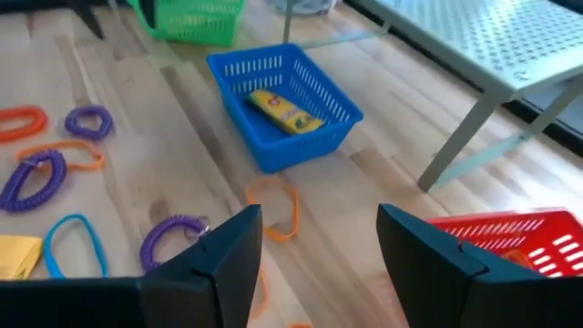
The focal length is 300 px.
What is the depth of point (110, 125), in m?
0.316
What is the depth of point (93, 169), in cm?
28.0
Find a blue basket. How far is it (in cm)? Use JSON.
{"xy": [276, 68], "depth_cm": 37.7}
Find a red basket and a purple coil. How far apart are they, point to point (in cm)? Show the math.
Red basket: at (535, 237), depth ≈ 26.0 cm
Purple coil: at (13, 204), depth ≈ 24.0 cm
Gap in the image plane ≈ 44.6 cm
Depth gap = 26.0 - 24.0 = 2.0 cm
Distance = √(gap in the image plane² + depth gap²) = √(44.6² + 2.0²) = 44.6 cm
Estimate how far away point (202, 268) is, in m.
0.060
